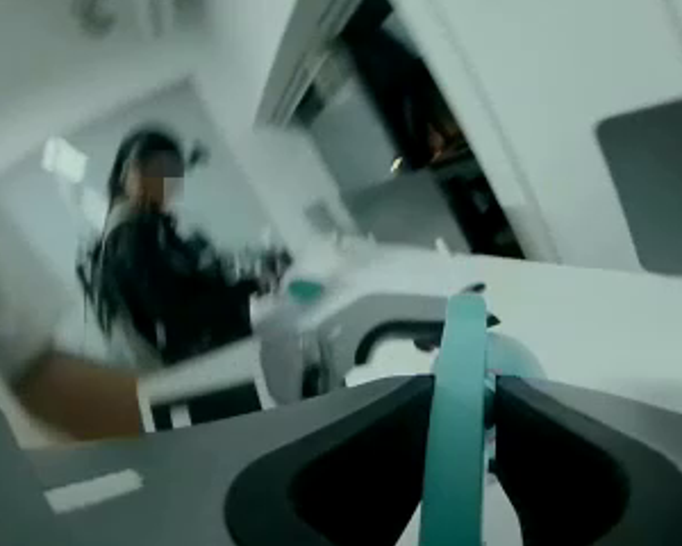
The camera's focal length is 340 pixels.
- What's the range from the camera to the point at (680, 230) in feet? Roughly is fine.
- 1 ft.
- The point at (196, 180) further away than the point at (326, 114)?
- Yes.
- Tell me the distance from the camera to the point at (423, 142). In feet, please. Roughly is fine.
- 5 ft.
- Is the gap between the camera and the point at (244, 208) smaller than 4 ft?
- No.
- how far away is the point at (423, 142) from the point at (244, 208)
In feet, please. Roughly is fine.
- 6 ft.
